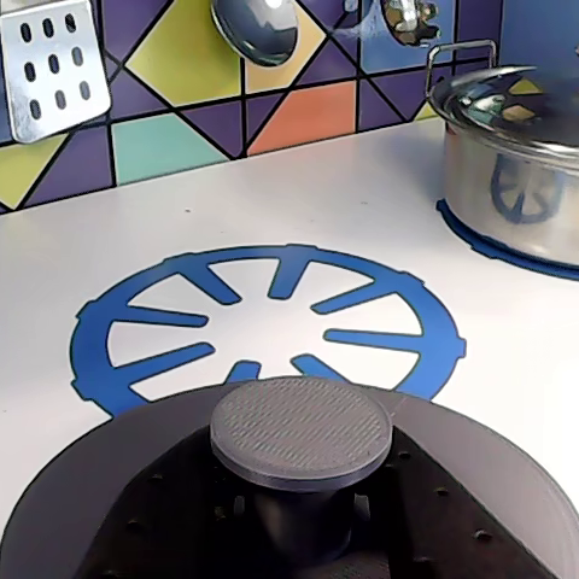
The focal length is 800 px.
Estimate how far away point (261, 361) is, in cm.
17.7
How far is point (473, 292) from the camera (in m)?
0.21
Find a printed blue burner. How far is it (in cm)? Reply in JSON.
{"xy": [101, 382], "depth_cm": 17.0}
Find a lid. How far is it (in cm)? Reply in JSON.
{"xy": [575, 121], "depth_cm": 21.6}
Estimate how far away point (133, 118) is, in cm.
27.5
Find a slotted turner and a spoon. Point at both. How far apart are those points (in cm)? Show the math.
Slotted turner: pixel (56, 83), depth ≈ 23.9 cm
Spoon: pixel (259, 29), depth ≈ 25.3 cm
Gap across the image ≈ 6.6 cm
Depth gap = 25.3 - 23.9 = 1.4 cm
Total distance = sqrt(gap across the image^2 + depth gap^2) = sqrt(6.6^2 + 1.4^2) = 6.7 cm
